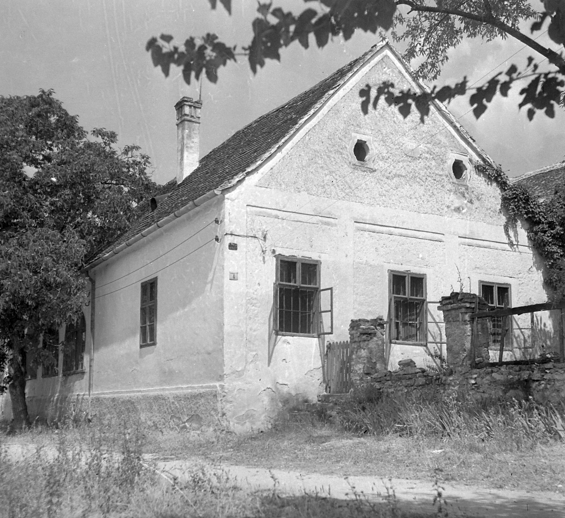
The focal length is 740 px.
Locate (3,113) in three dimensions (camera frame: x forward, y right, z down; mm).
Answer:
(17844, -6752, -3519)

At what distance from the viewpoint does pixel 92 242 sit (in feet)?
63.4

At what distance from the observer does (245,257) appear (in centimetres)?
1413

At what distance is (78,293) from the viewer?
1756 cm

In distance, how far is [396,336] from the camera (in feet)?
51.4

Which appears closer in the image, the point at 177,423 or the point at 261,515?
the point at 261,515

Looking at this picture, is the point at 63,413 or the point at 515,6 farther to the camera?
the point at 63,413

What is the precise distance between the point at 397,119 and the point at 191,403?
7.71m

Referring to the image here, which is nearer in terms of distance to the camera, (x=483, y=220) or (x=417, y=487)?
(x=417, y=487)

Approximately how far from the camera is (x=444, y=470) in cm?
865

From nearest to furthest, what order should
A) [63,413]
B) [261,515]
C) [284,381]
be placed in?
[261,515] → [284,381] → [63,413]

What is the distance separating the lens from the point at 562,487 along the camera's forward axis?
7504 mm

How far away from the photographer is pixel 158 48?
4.44 meters

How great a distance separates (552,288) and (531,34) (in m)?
13.5

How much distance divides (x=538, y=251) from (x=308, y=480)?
38.2 ft

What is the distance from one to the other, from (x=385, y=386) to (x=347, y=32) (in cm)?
933

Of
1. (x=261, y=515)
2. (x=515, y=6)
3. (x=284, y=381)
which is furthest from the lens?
(x=284, y=381)

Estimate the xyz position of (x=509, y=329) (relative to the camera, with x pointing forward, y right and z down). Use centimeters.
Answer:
(1662, 511, 159)

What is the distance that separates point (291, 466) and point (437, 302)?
7502mm

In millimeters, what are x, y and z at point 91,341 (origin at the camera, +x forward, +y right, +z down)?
(19703, -5100, 2190)

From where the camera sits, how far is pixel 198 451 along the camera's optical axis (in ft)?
38.8

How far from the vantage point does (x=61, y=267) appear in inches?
663

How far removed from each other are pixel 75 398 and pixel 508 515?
16.0 m
